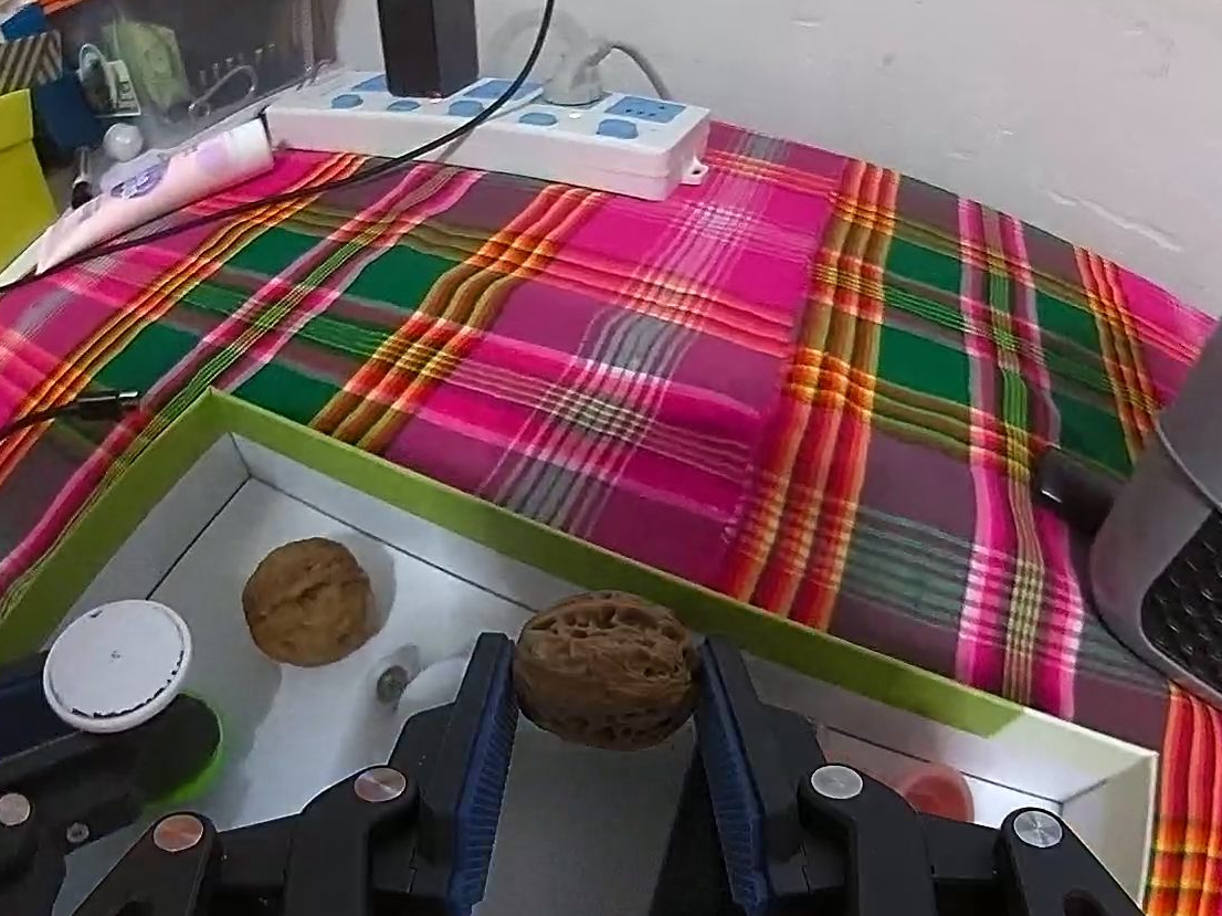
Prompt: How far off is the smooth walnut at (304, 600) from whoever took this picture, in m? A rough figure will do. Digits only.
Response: 0.13

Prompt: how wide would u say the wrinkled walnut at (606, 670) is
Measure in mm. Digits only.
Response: 29

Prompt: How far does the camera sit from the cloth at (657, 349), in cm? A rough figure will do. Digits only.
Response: 22

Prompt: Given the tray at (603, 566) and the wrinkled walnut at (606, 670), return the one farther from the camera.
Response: tray

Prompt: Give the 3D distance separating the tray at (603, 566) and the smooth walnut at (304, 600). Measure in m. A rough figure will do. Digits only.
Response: 0.06

